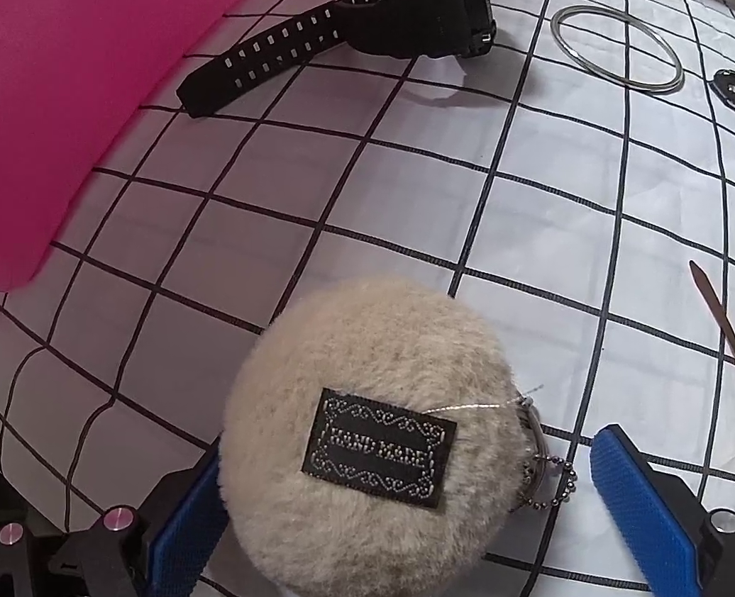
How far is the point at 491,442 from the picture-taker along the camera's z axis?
74 millimetres

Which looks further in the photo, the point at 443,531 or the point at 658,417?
the point at 658,417

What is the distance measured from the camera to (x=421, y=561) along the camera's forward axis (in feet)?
0.225

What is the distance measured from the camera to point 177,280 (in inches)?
5.53

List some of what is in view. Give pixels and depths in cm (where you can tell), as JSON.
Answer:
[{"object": "black watch", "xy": [394, 13], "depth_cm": 13.0}, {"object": "checked cloth", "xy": [494, 232], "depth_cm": 13.3}, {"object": "pink box", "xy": [47, 34]}, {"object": "silver bangle", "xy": [618, 48]}, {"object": "beige fluffy pom-pom", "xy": [373, 438], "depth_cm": 7.4}]

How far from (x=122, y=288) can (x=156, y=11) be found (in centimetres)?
12.8

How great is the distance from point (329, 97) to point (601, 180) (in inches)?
4.37

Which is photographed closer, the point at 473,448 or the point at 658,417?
the point at 473,448

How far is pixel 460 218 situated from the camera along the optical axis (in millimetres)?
137

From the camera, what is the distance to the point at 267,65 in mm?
171

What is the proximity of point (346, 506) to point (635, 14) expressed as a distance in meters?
0.280

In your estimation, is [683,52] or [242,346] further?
[683,52]

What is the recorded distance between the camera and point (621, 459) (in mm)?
84

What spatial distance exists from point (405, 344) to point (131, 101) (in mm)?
181

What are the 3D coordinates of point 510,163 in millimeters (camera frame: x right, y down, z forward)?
(49, -48, 143)

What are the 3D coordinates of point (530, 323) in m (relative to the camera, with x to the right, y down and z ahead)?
(0.047, 0.007, 0.121)

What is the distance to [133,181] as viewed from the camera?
162 mm

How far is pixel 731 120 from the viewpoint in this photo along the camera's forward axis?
0.145 m
